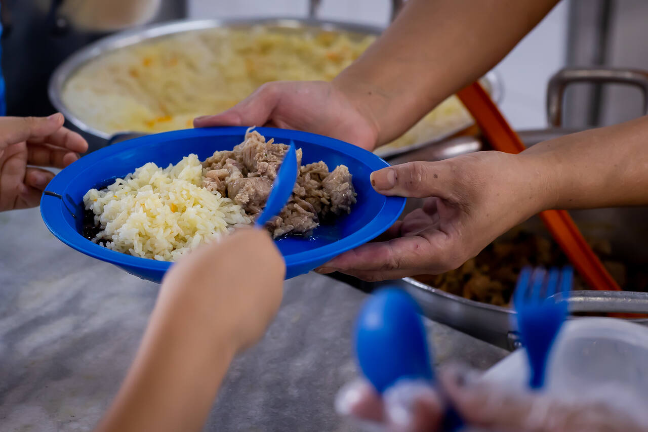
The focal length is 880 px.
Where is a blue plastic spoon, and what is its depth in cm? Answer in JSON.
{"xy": [280, 187], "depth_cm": 49.4}
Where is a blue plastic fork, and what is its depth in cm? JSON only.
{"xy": [540, 314], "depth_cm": 39.3}
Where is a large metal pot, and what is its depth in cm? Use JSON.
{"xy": [204, 25], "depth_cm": 113.5}
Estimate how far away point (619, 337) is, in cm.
47.3
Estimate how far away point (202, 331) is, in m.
0.413
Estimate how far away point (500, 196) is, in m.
0.589
